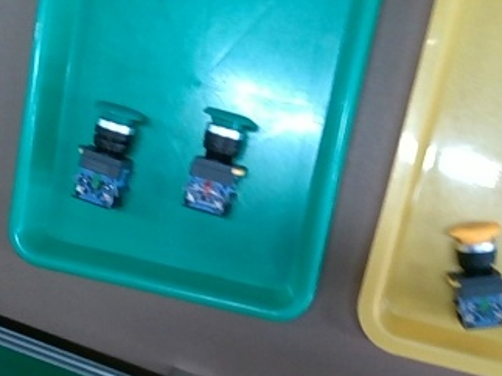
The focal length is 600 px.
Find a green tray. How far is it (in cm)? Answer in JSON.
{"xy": [184, 6], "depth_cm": 46.4}
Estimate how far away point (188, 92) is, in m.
0.475
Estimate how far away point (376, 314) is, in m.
0.469
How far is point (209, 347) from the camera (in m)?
0.509
